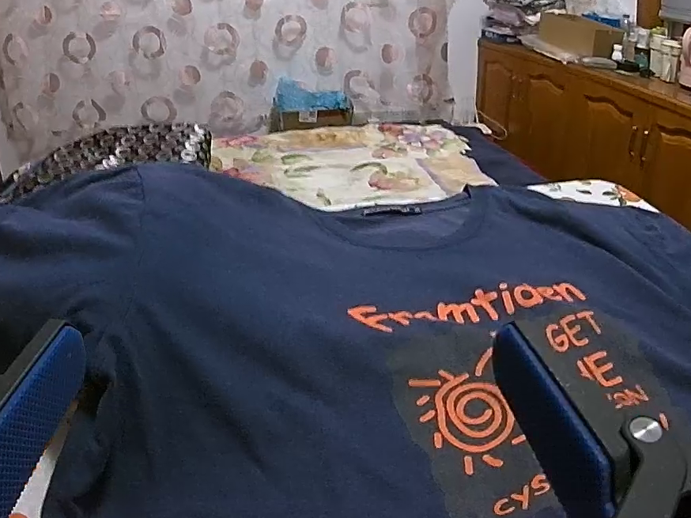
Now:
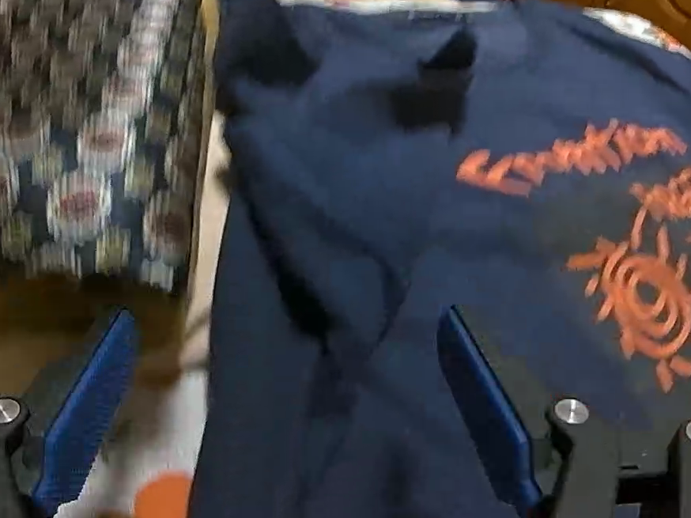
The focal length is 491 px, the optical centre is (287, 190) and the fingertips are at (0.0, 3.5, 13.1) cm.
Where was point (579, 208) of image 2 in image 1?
[434, 346]
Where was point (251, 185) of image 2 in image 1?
[182, 327]
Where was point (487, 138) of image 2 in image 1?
[378, 299]
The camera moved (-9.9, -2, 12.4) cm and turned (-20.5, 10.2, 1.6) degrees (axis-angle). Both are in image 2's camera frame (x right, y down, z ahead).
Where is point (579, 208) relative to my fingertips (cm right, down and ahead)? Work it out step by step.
Same point in image 1: (434, 346)
Lens distortion: too large to triangulate
Estimated depth ~ 20.6 cm
Right of the camera ~ 14.1 cm
Down from the camera ~ 0.8 cm
Offset = (right, down, depth) - fingertips = (14.1, 0.8, 20.6) - (0.0, 3.5, 13.1) = (14.1, -2.7, 7.5) cm
Between the fingers? no
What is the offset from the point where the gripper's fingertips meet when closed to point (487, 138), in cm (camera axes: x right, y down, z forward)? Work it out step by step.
Same point in image 1: (378, 299)
Lens distortion: small
With the camera's turn undone = (378, 299) rotated by (20.5, -10.2, -1.6) degrees = (289, 119)
Disparity in x = 289 - 487 = -198 px
Pixels from centre = 289 - 287 = 2 px
Depth = (focal length * move right - pixels from centre * move ahead) / disparity = (491 * (-9.9) - 2 * 12.4) / (-198) = (-4860.9 - 24.8) / (-198) = -4885.7 / (-198) = 24.7 cm
Right of the camera ~ 10.7 cm
Down from the camera ~ -2.8 cm
Offset = (right, down, depth) - fingertips = (10.7, -2.8, 24.7) - (0.0, 3.5, 13.1) = (10.7, -6.3, 11.6) cm
Between the fingers? no
